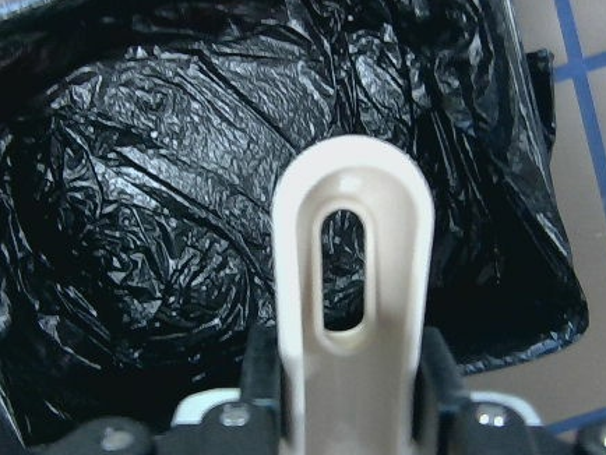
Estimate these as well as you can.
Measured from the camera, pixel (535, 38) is 43cm away.
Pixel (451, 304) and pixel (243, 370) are 29cm apart.
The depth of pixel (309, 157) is 13cm.
